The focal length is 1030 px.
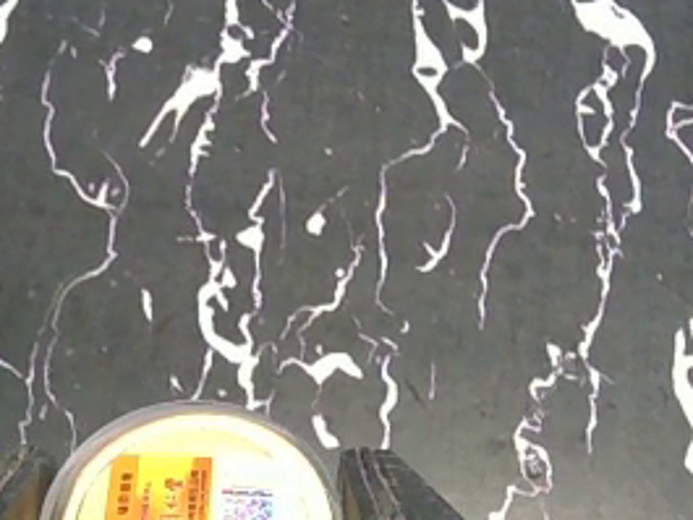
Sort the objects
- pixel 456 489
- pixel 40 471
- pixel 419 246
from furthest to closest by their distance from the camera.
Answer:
pixel 419 246 > pixel 456 489 > pixel 40 471

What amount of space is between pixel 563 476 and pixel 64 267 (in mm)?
167

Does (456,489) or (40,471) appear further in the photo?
(456,489)

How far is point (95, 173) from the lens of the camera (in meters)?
0.34

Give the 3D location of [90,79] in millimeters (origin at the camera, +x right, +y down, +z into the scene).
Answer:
(-88, -61, 352)

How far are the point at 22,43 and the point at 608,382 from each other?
0.742ft

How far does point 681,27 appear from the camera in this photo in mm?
358

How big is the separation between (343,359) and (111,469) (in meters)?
0.18

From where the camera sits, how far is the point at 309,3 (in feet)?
1.19

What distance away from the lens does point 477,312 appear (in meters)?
0.32

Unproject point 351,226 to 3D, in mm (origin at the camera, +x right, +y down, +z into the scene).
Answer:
(1, -10, 331)

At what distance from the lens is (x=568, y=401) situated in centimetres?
30.9

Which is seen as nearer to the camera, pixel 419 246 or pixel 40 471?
pixel 40 471

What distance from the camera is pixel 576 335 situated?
317mm

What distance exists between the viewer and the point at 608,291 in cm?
32.3

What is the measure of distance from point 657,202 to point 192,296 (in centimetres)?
14.9

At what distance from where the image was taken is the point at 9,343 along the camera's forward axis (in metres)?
0.32

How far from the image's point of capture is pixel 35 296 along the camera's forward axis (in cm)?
32.2

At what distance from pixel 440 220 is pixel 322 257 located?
39 millimetres

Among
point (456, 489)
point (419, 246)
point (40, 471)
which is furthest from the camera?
point (419, 246)

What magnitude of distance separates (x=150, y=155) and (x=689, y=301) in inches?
6.93

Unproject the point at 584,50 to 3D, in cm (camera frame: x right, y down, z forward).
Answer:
(7.8, -6.8, 35.5)
